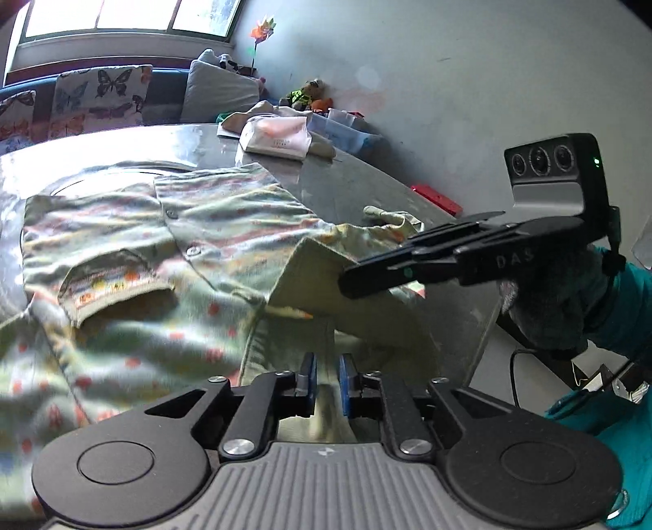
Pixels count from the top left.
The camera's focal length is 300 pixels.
1. Could you estimate how far the surface at (489,404) is from the camera (millimetres)?
76
2. Relative to the surface at (572,173), how far back does the surface at (435,159) sit (millimetres)?
1458
3. Estimate the camera's range to the grey quilted table at (346,179). Answer in millimetres.
549
4. Distance of the small green patterned shirt at (196,228) from camera < 600 millimetres? True or false?
true
5. Which lies at the greater depth: the surface at (280,96) or the surface at (309,479)?
surface at (280,96)
6. I'd like to know which is nearer the camera: the surface at (530,154) or the surface at (74,331).
surface at (74,331)
7. The surface at (74,331) is how far from the small green patterned shirt at (196,228) (millimetres)?
163
